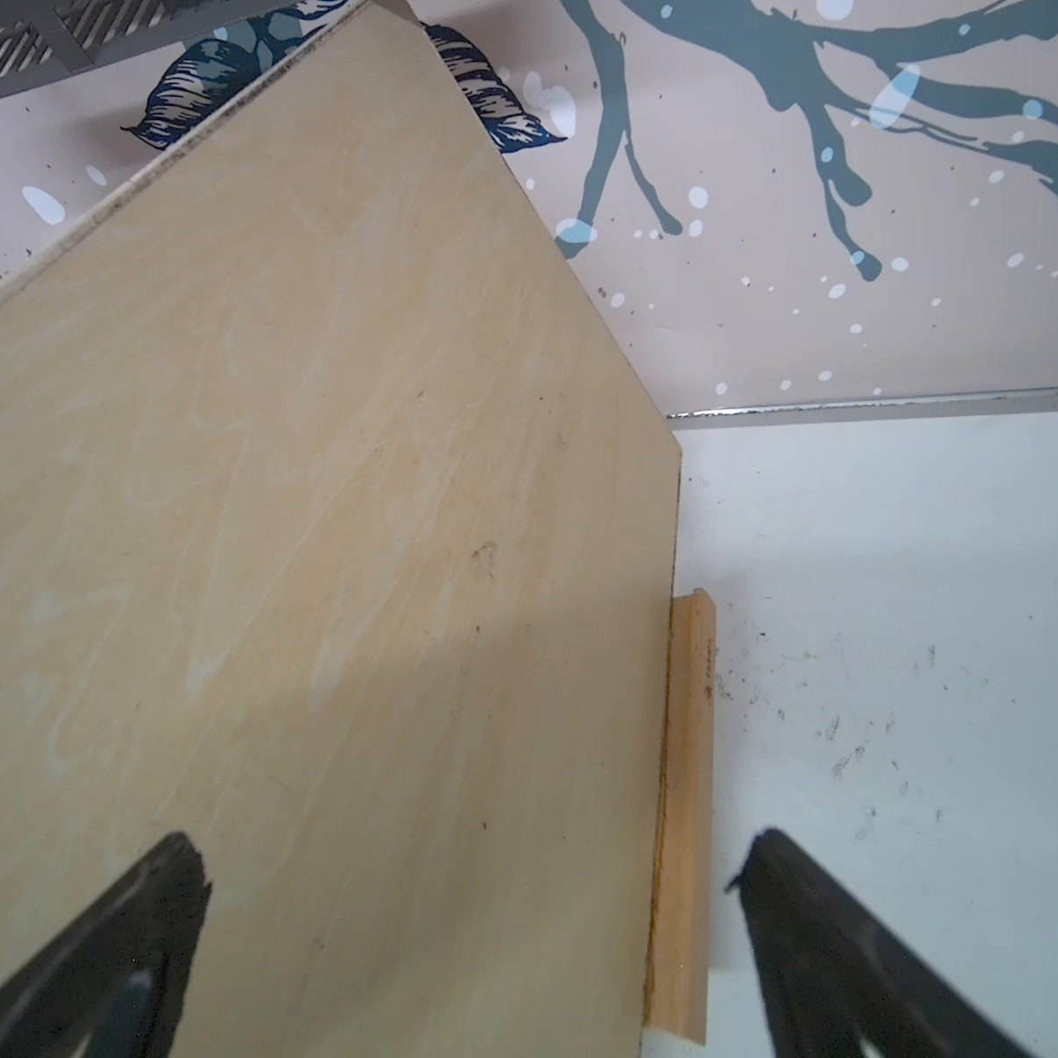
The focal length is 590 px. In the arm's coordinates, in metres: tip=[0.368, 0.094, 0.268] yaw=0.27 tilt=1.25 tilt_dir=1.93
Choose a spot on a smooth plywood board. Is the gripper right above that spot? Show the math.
Smooth plywood board: pixel (227, 563)
Where the gripper would land: (581, 1012)
Error right in the image: about -0.061 m
Error up in the image: about 0.064 m
Image right, in the arm's axes = (cos(yaw), sin(yaw)) = (cos(0.27), sin(0.27)) = (0.964, 0.267)
Image up, in the arm's axes = (-sin(yaw), cos(yaw)) = (-0.267, 0.964)
Move = error right * image right + error up * image up = -0.061 * (0.964, 0.267) + 0.064 * (-0.267, 0.964) = (-0.076, 0.045) m
New position = tip + move = (0.368, 0.094) + (-0.076, 0.045) = (0.292, 0.139) m
Length of the move = sqrt((-0.076)^2 + 0.045^2) = 0.088 m
Lined up (within 0.02 m)? 0.088 >= 0.02, so no
